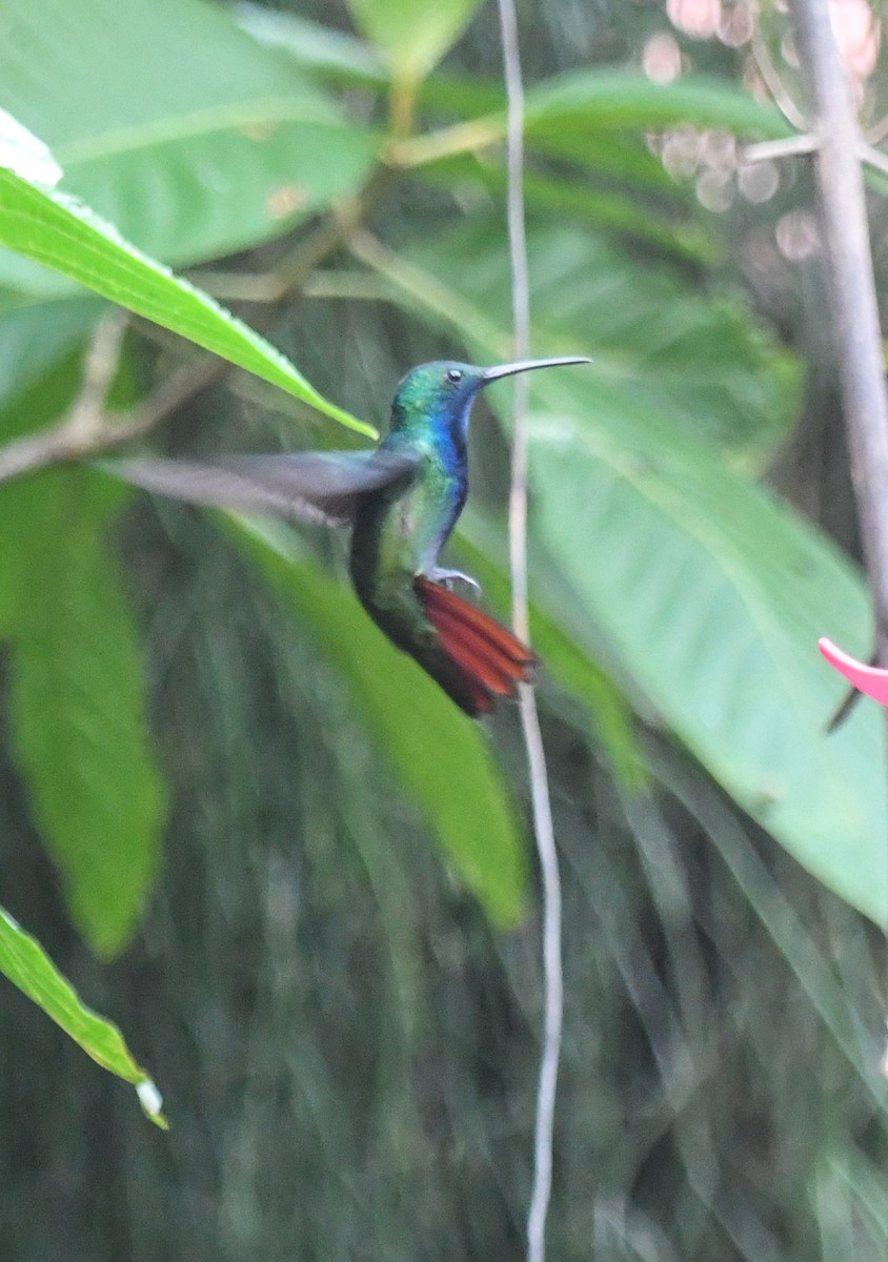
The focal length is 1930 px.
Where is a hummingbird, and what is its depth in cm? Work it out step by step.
Pixel: (388, 523)
Endpoints: (130, 459), (532, 655)
Size in pixels = √((532 - 130)² + (655 - 459)²) = 447 px
True size ≈ 8.8 cm
Distance = focal length × true size / size in pixels = 1930 × 8.8 / 447 = 38.0 cm
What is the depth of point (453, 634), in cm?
36.8
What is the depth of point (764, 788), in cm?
51.7
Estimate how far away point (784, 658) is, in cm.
57.0
